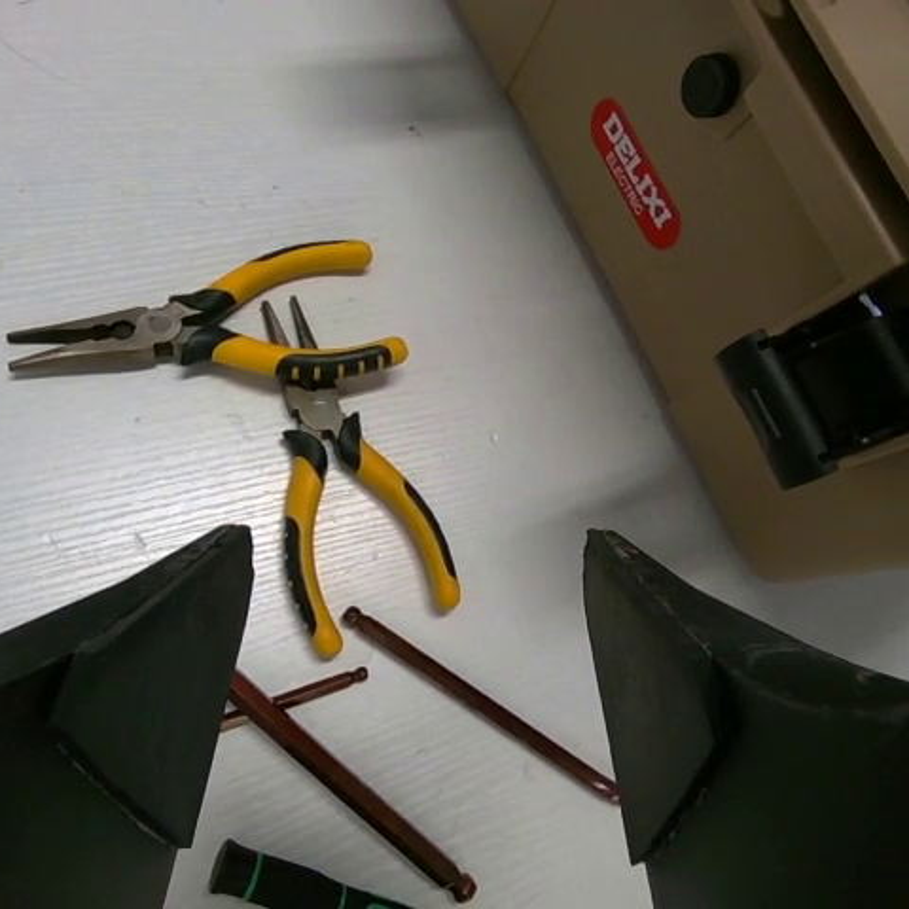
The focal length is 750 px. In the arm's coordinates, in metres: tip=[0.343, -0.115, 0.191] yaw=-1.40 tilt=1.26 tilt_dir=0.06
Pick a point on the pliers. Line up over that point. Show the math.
Pliers: at (313, 398)
Where the gripper would land: (290, 641)
Offset right in the image ≈ 0.001 m
Offset up in the image ≈ 0.104 m
Image right, in the arm's axes = (cos(yaw), sin(yaw)) = (cos(-1.40), sin(-1.40)) = (0.170, -0.985)
Image up, in the arm's axes = (-sin(yaw), cos(yaw)) = (0.985, 0.170)
Move = offset right × image right + offset up × image up = 0.001 × (0.170, -0.985) + 0.104 × (0.985, 0.170) = (0.103, 0.017) m
Target = tip + move = (0.343, -0.115) + (0.103, 0.017) = (0.446, -0.098) m
Length of the move = √(0.103² + 0.017²) = 0.104 m
Lined up already (within 0.02 m)? 0.104 ≥ 0.02, so no
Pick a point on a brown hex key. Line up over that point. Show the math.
Brown hex key: at (375, 633)
Where the gripper would land: (290, 641)
Offset right in the image ≈ 0.034 m
Offset up in the image ≈ 0.004 m
Image right, in the arm's axes = (cos(yaw), sin(yaw)) = (cos(-1.40), sin(-1.40)) = (0.170, -0.985)
Image up, in the arm's axes = (-sin(yaw), cos(yaw)) = (0.985, 0.170)
Move = offset right × image right + offset up × image up = 0.034 × (0.170, -0.985) + 0.004 × (0.985, 0.170) = (0.010, -0.033) m
Target = tip + move = (0.343, -0.115) + (0.010, -0.033) = (0.353, -0.148) m
Length of the move = √(0.010² + (-0.033)²) = 0.034 m
Lined up already (within 0.02 m)? 0.034 ≥ 0.02, so no
